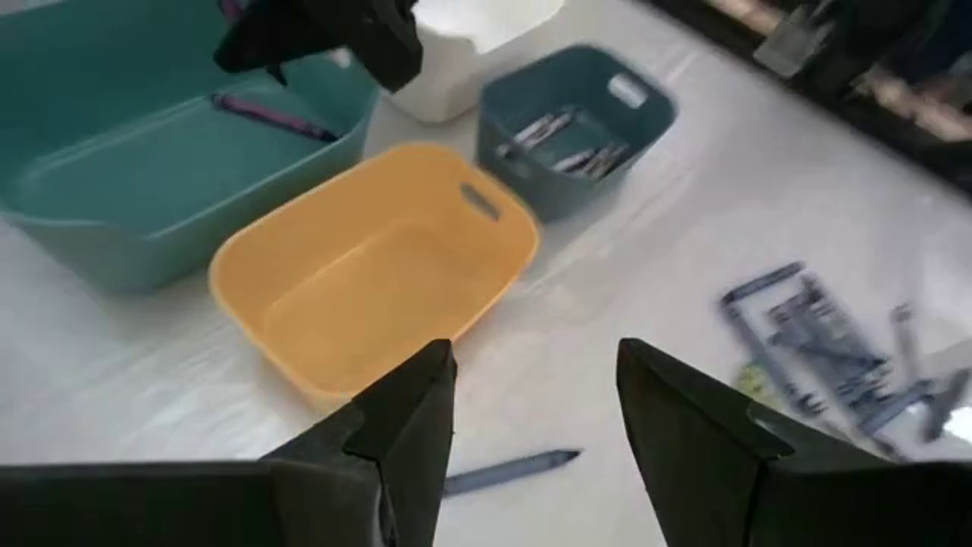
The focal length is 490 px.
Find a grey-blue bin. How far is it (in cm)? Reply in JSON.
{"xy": [576, 107], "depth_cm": 43.7}
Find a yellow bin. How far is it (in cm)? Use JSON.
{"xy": [375, 265], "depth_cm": 31.2}
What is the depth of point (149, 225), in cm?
27.6
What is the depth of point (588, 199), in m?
0.373
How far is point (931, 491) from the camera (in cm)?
3.8
